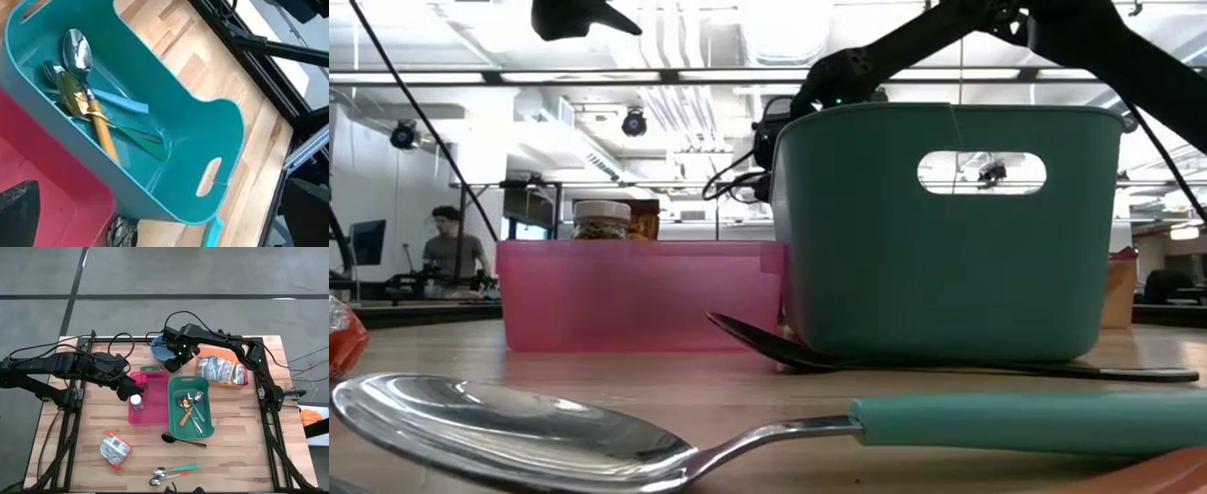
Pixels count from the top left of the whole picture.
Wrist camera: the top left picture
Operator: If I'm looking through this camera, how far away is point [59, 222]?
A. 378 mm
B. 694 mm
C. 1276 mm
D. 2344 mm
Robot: A
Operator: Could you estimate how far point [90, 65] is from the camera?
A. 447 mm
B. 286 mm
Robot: A
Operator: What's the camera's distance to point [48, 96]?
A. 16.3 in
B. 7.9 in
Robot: A
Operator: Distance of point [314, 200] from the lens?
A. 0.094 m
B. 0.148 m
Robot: A
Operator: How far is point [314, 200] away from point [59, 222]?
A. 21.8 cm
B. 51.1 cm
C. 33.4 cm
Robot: C
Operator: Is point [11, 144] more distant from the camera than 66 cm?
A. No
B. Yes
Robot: A
